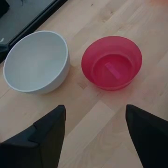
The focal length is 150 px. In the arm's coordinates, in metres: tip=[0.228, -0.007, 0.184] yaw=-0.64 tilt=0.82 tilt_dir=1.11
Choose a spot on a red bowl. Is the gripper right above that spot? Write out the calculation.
Red bowl: at (111, 62)
Spot straight below the gripper: (109, 140)
Gap right in the picture: about 0.019 m
Gap up in the picture: about 0.166 m
Picture right, in the arm's axes = (cos(yaw), sin(yaw)) = (cos(-0.64), sin(-0.64)) = (0.802, -0.597)
Picture up, in the arm's axes = (-sin(yaw), cos(yaw)) = (0.597, 0.802)
Move = gap right * picture right + gap up * picture up = 0.019 * (0.802, -0.597) + 0.166 * (0.597, 0.802) = (0.114, 0.122) m
New position = tip + move = (0.228, -0.007) + (0.114, 0.122) = (0.342, 0.115) m
Length of the move = sqrt(0.114^2 + 0.122^2) = 0.167 m
Lined up (within 0.02 m)? 0.167 >= 0.02, so no
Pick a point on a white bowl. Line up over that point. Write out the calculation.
White bowl: at (36, 60)
Spot straight below the gripper: (109, 140)
Gap right in the picture: about -0.167 m
Gap up in the picture: about 0.195 m
Picture right, in the arm's axes = (cos(yaw), sin(yaw)) = (cos(-0.64), sin(-0.64)) = (0.802, -0.597)
Picture up, in the arm's axes = (-sin(yaw), cos(yaw)) = (0.597, 0.802)
Move = gap right * picture right + gap up * picture up = -0.167 * (0.802, -0.597) + 0.195 * (0.597, 0.802) = (-0.018, 0.256) m
New position = tip + move = (0.228, -0.007) + (-0.018, 0.256) = (0.210, 0.249) m
Length of the move = sqrt((-0.018)^2 + 0.256^2) = 0.257 m
Lined up before moving (within 0.02 m)? 0.257 >= 0.02, so no
